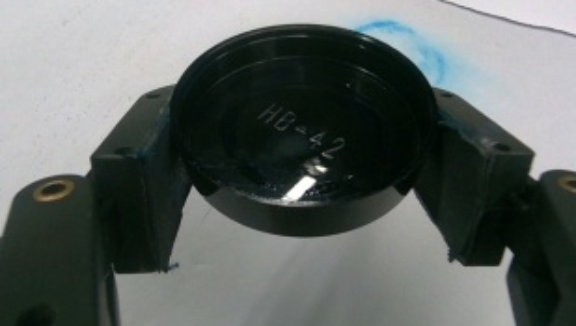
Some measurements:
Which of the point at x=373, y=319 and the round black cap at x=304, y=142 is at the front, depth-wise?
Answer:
the round black cap at x=304, y=142
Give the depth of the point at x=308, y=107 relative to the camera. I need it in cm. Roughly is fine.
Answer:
Around 11 cm.
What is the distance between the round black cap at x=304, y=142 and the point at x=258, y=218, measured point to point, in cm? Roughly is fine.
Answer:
Best guess: 3 cm.
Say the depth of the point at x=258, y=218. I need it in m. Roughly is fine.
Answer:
About 0.08 m.
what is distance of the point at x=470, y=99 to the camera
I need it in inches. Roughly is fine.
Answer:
7 in from the camera.
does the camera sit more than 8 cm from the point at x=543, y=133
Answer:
yep
